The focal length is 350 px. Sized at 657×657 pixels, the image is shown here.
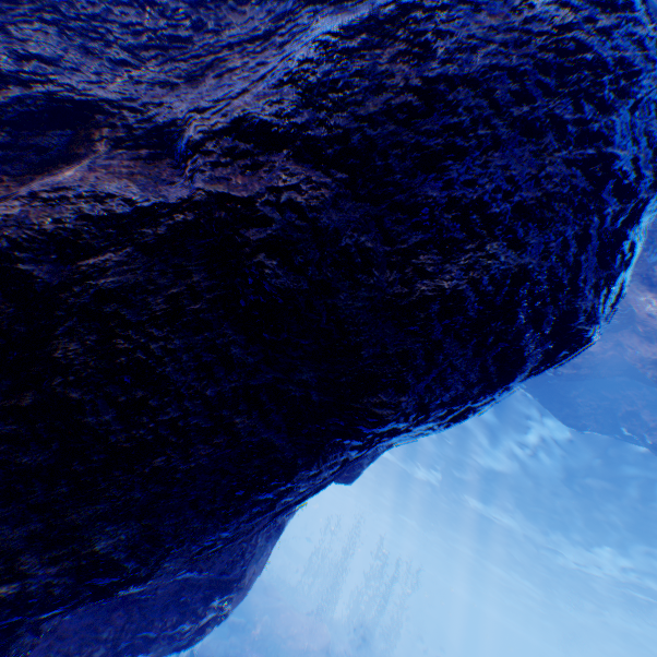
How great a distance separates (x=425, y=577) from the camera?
261ft

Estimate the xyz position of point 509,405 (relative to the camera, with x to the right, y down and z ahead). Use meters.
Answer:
(7.34, 3.10, 14.22)

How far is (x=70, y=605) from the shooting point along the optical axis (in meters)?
1.81

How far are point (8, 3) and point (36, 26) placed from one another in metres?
0.34

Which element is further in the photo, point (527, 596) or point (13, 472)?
point (527, 596)

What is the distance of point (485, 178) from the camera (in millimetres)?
1692

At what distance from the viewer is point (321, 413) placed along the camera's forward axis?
1.87 metres

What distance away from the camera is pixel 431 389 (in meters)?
1.85

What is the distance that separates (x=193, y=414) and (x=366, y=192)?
1.38 m

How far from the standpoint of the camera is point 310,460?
197cm

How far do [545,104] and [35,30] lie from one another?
3.00 meters

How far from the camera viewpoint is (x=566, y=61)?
166 cm

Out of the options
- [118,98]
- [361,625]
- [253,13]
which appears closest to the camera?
[118,98]

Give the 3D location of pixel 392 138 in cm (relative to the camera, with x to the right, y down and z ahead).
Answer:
(31, -93, 168)

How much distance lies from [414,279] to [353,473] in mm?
3489

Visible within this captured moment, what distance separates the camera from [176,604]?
3.74m

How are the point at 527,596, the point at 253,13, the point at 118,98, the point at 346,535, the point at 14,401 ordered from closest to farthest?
the point at 14,401
the point at 118,98
the point at 253,13
the point at 527,596
the point at 346,535

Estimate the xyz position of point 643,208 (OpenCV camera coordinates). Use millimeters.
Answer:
(1696, -646, 1860)

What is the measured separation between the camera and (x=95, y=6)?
234 cm

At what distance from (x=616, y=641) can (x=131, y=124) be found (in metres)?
51.0

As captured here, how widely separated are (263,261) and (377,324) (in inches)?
25.0

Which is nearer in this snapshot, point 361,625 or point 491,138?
point 491,138

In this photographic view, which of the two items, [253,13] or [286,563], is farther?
[286,563]
